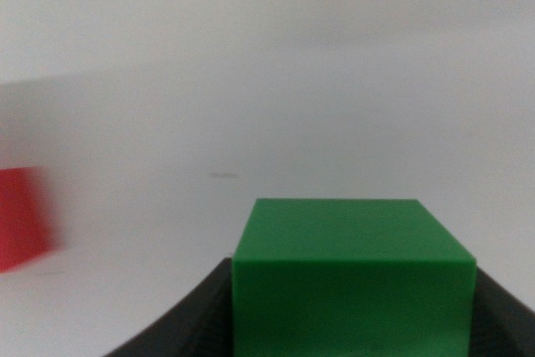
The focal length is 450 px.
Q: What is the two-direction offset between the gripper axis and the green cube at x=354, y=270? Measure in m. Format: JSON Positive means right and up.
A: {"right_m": 0.002, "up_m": 0.016}
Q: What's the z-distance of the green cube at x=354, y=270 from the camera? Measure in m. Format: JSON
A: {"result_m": 0.101}
